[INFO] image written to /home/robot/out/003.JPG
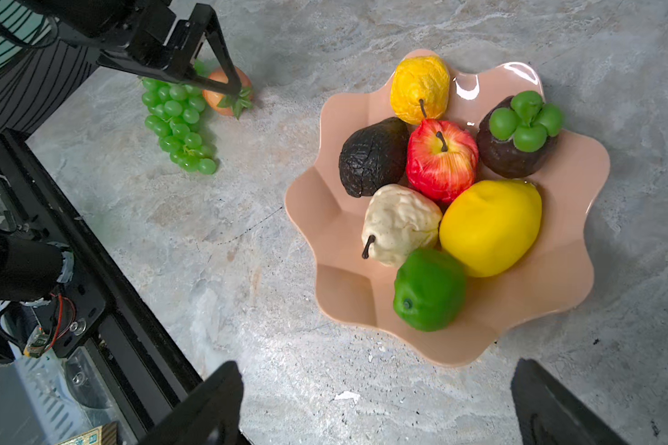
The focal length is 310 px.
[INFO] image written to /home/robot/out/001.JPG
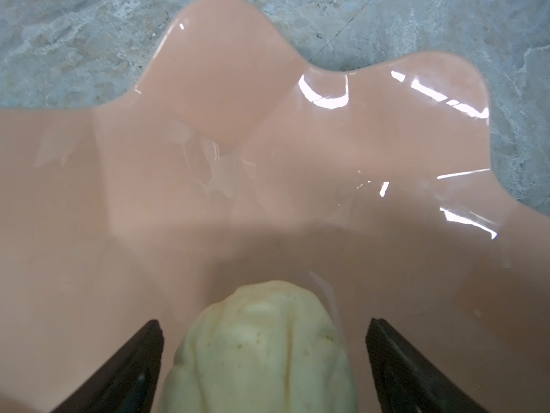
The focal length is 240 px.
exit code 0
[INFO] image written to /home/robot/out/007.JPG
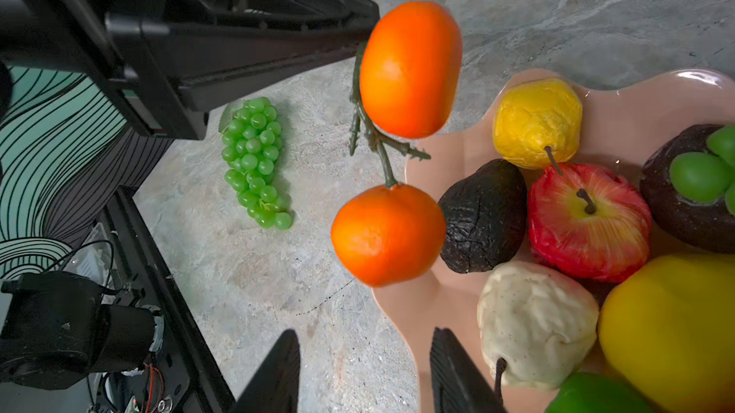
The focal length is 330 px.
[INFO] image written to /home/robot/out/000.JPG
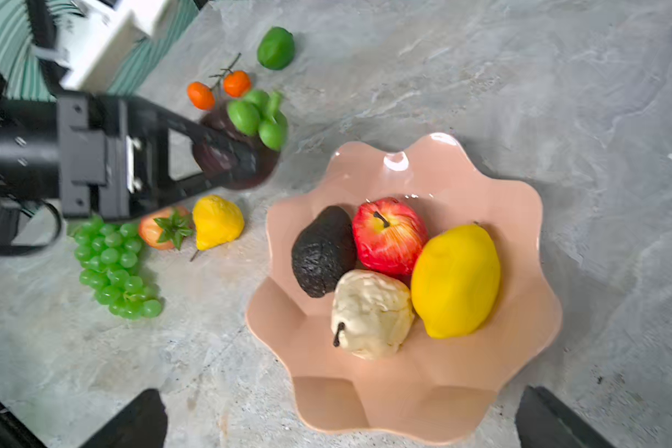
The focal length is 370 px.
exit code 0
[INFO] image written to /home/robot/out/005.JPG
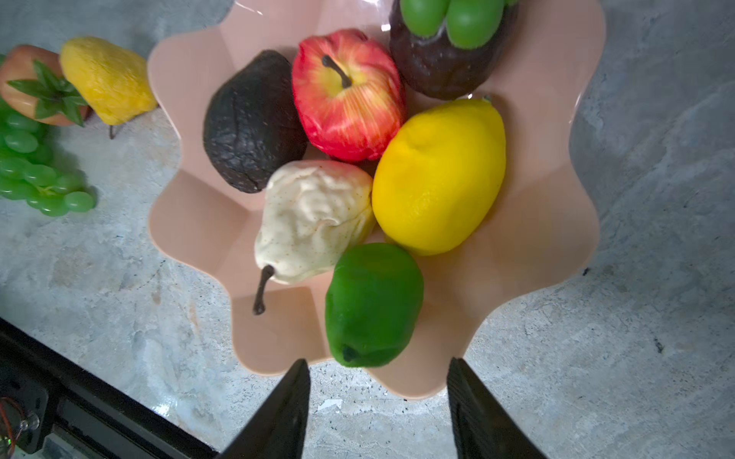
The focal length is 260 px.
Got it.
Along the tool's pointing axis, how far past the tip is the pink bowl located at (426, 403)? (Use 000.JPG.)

about 4.4 in

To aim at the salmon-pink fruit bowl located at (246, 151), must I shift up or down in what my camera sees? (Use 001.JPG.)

up

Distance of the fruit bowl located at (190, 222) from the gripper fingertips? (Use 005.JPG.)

about 5.9 in

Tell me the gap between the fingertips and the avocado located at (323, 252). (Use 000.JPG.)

about 8.7 in

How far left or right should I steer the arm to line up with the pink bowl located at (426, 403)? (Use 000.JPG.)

2.5 in right

